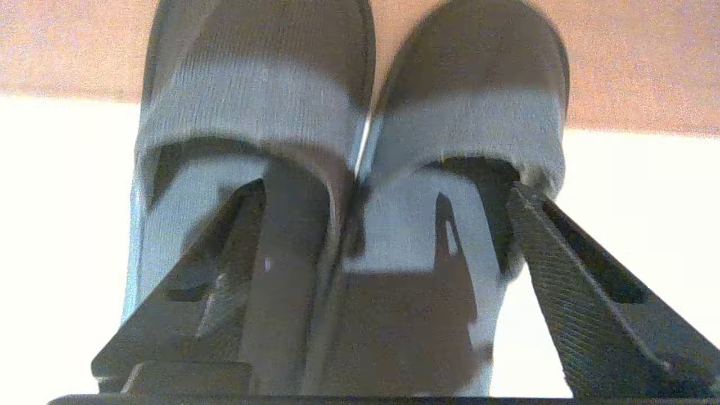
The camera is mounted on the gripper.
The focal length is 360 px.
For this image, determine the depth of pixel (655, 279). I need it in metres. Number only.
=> 0.218
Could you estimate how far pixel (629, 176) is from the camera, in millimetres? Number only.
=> 226
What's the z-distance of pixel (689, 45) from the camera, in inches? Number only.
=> 10.2
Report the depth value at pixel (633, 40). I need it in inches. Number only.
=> 9.7
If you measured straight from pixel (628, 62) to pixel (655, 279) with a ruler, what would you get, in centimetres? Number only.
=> 14.5
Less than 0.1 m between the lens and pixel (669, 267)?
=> no
